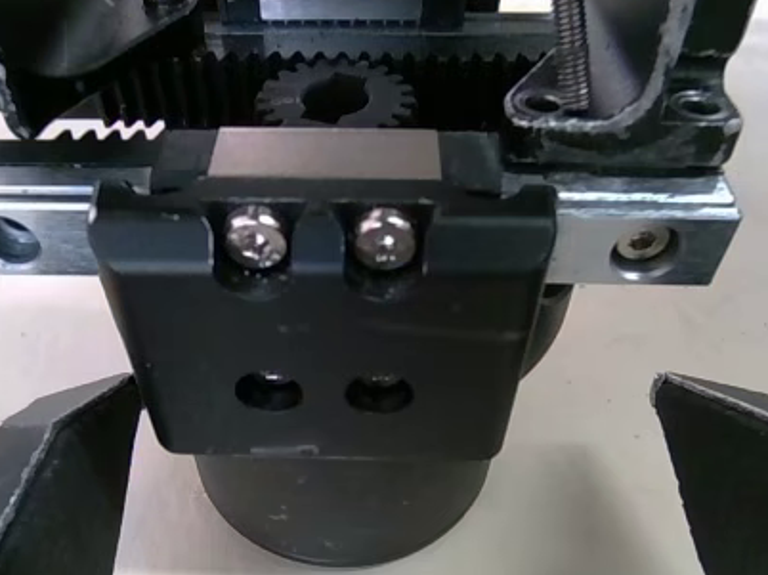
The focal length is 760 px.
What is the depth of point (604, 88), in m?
0.066
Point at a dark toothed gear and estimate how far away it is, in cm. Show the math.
Position in the image: (327, 94)
Endpoints: (258, 94), (413, 94)
Apparent size = 413 - 258 = 155 px
Actual size ~ 1.6 cm
Depth = focal length * actual size / apparent size = 760 * 1.6 / 155 = 7.8 cm
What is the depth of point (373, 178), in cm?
6.1
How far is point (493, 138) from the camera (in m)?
0.066
